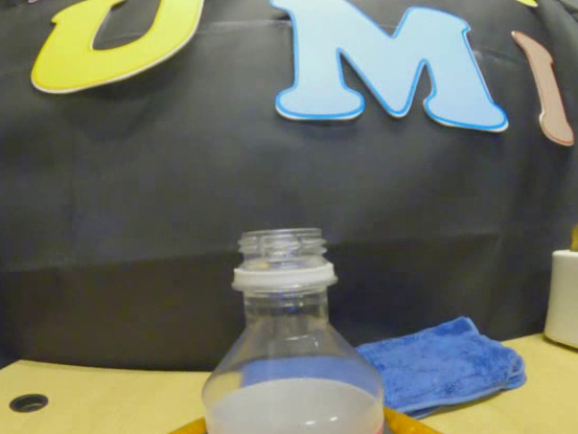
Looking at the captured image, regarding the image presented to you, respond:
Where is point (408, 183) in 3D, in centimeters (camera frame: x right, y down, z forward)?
(16.4, -5.7, 44.4)

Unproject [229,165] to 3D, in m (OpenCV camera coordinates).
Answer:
(-0.076, -0.076, 0.423)

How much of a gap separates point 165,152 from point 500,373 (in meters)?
0.509

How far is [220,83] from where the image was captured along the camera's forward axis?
1.422 ft

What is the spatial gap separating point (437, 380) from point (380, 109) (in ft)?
1.321

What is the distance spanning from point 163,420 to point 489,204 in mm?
553

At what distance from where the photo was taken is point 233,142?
42.6cm

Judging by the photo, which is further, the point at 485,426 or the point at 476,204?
the point at 476,204

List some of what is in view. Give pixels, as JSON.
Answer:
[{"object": "water bottle", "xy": [295, 410]}]

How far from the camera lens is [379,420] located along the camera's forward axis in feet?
0.278

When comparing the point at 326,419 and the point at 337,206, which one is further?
the point at 337,206

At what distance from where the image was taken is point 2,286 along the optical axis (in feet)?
1.251

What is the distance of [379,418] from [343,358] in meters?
0.027

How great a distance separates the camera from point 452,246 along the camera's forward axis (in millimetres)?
447

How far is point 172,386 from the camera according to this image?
0.348 m

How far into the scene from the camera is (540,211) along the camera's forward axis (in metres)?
0.460

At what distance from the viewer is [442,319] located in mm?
441

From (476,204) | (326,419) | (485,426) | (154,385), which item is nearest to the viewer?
(326,419)
